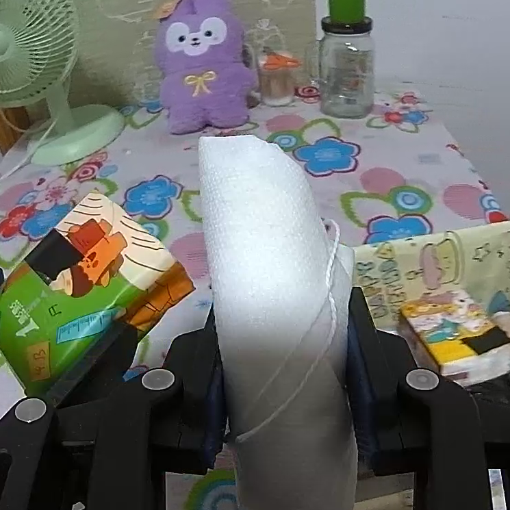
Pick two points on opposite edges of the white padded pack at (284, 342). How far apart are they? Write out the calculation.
Actual size: about 2.9 cm
Edge pixels: (219, 350), (347, 335)
Apparent size = sqrt((347 - 219)^2 + (350 - 335)^2) = 129 px
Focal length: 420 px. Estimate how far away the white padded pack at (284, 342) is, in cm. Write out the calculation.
Depth = focal length * actual size / apparent size = 420 * 2.9 / 129 = 9.4 cm
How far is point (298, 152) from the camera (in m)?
0.542
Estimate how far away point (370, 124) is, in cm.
59.2
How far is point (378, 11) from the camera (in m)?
0.657
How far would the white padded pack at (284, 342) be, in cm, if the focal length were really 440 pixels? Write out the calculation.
Depth = focal length * actual size / apparent size = 440 * 2.9 / 129 = 9.9 cm
